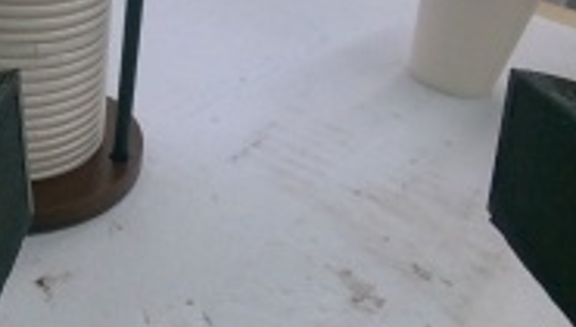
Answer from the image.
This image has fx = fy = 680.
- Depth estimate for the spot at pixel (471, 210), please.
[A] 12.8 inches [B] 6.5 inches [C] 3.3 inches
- [A] 12.8 inches
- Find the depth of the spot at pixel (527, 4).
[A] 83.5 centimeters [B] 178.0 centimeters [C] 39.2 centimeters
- [C] 39.2 centimeters
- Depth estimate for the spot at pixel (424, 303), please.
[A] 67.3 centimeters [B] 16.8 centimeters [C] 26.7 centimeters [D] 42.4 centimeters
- [C] 26.7 centimeters
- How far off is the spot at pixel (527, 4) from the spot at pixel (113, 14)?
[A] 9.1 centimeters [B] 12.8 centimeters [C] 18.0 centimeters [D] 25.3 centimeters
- [D] 25.3 centimeters
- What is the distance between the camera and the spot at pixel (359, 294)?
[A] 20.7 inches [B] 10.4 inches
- [B] 10.4 inches
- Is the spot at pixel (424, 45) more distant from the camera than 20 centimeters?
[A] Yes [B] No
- [A] Yes
